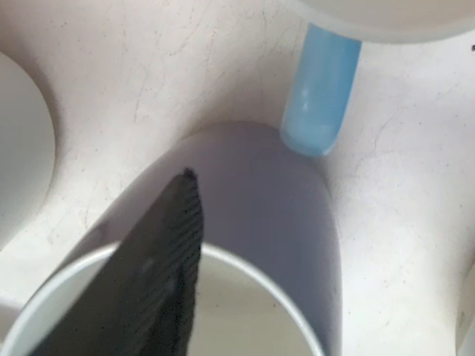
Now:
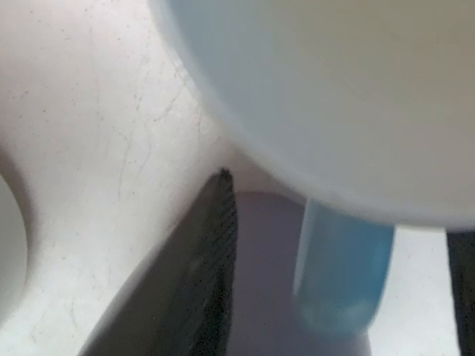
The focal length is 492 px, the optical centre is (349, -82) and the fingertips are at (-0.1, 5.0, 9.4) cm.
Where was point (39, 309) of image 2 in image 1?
[58, 215]
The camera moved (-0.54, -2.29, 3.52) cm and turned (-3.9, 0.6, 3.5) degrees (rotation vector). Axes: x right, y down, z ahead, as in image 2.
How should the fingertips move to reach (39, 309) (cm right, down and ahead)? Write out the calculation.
Same point in image 1: (58, 215)
Lens distortion: small
Without the rotation = (58, 215) rotated by (3.9, -0.6, -3.5) degrees = (80, 189)
Disparity in y = 189 - 309 = -120 px
Pixels from centre = 189 - (-82) = 271 px
Depth = (focal length * move down - pixels from centre * move ahead) / disparity = (492 * (-2.29) - 271 * 3.52) / (-120) = (-1126.68 - 953.92) / (-120) = -2080.6 / (-120) = 17.3 cm
Right of the camera ≈ -10.9 cm
Down from the camera ≈ 12.9 cm
From the fingertips = (right, down, depth) - fingertips = (-10.9, 12.9, 17.3) - (-0.1, 5.0, 9.4) = (-10.8, 7.9, 7.9) cm
Between the fingers? no
